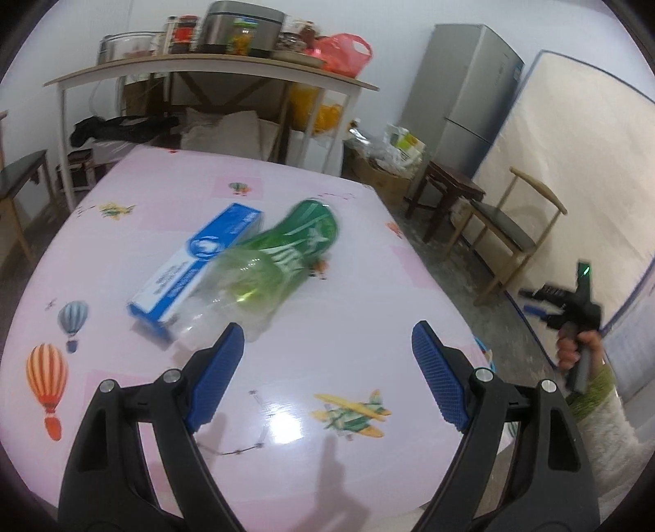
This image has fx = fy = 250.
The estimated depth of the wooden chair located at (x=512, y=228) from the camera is 42 inches.
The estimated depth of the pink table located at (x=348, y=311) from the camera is 11 inches.
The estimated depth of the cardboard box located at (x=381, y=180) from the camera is 57 inches.
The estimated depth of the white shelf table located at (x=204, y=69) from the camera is 20 inches.
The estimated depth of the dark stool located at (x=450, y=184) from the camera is 50 inches.
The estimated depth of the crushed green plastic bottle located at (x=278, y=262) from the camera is 9 inches.
